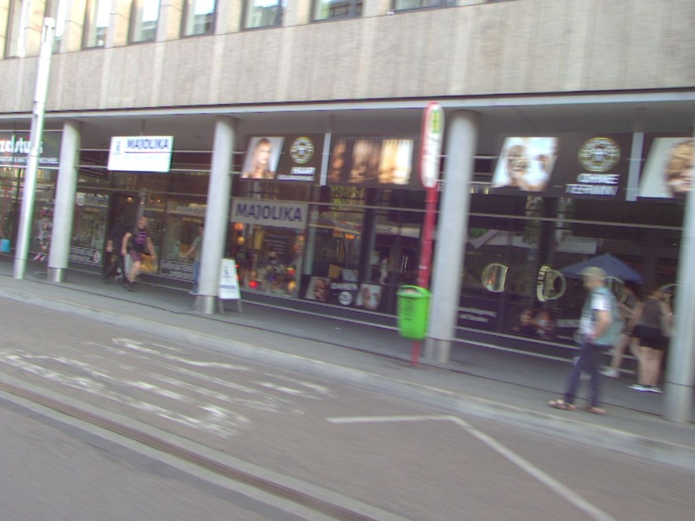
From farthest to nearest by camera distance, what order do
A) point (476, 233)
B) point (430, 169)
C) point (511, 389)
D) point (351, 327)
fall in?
1. point (476, 233)
2. point (351, 327)
3. point (430, 169)
4. point (511, 389)

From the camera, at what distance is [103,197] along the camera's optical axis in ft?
62.0

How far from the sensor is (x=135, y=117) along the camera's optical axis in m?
13.0

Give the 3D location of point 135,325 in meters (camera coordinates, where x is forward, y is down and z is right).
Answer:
(9.51, 1.01, -3.37)

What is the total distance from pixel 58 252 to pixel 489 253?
12075 mm

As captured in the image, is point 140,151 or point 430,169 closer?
point 430,169

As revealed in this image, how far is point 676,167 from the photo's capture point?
7590 millimetres

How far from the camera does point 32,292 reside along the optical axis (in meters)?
11.8

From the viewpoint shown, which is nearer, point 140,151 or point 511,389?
point 511,389

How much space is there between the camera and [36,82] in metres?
14.9

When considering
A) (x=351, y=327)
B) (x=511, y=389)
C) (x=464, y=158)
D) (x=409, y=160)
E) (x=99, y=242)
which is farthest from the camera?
(x=99, y=242)

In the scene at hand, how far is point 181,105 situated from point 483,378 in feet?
26.3

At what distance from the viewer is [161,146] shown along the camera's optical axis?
1291cm

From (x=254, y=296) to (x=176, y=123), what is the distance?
181 inches

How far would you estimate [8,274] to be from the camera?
51.5 ft

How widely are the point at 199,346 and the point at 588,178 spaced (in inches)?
237

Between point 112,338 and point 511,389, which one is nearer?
point 511,389

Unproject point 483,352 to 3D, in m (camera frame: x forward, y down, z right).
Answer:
(11.09, 1.68, 2.61)

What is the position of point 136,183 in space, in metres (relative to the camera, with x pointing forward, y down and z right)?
(22.31, -2.74, -7.86)

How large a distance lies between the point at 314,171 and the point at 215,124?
3207 millimetres

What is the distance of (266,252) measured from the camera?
23.0 meters

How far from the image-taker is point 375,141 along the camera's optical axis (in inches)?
395

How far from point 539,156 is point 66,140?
37.1 ft
